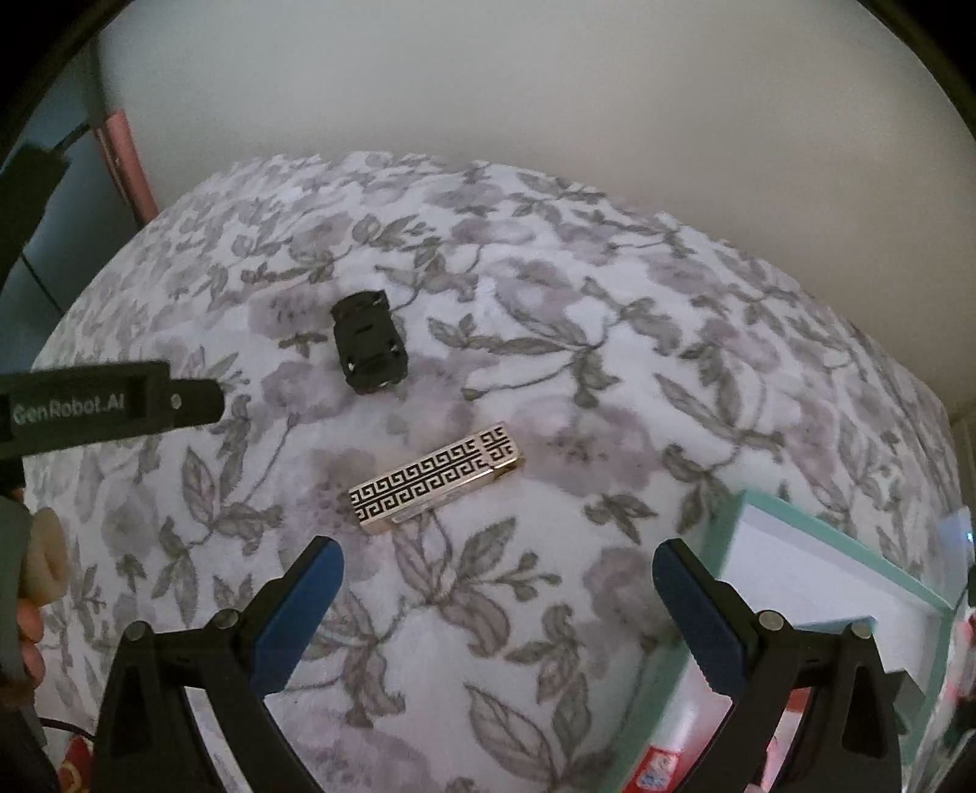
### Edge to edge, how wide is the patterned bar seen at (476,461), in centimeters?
Somewhere near 2.2 centimeters.

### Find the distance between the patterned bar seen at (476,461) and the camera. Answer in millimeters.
Around 165 millimeters.

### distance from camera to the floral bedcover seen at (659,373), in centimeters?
The floral bedcover seen at (659,373) sits about 20.3 centimeters away.

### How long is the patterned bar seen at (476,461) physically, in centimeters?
I'd guess 7.8 centimeters.

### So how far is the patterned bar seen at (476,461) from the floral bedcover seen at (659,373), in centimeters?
12.0 centimeters

